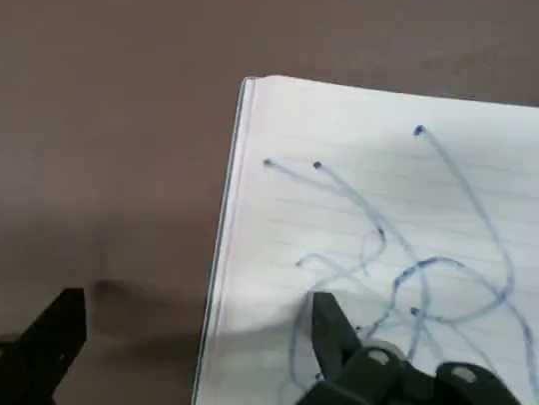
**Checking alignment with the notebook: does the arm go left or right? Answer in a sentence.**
Relative to my fingers, the notebook is on my right.

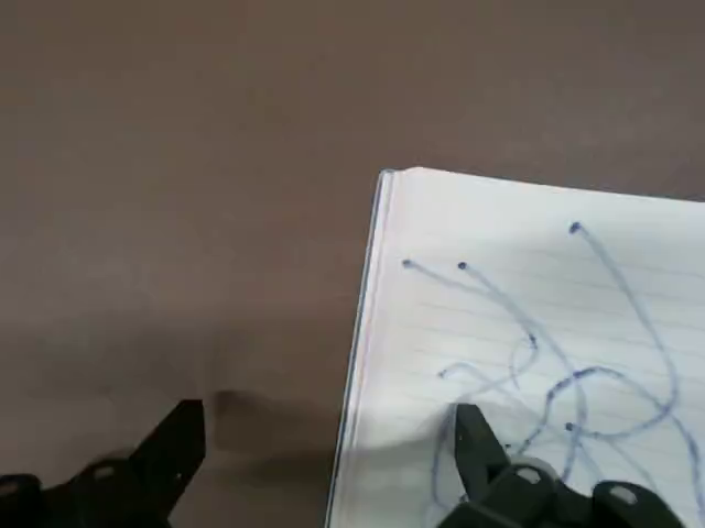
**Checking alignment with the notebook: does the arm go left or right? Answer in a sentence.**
Relative to my fingers, the notebook is on my right.

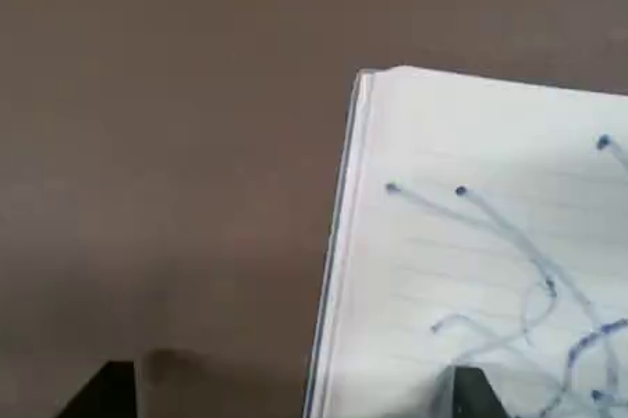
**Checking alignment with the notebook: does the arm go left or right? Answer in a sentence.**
Relative to my fingers, the notebook is on my right.

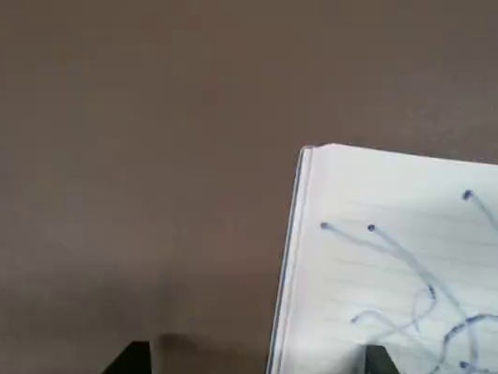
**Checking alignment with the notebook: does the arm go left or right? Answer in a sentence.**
Relative to my fingers, the notebook is on my right.

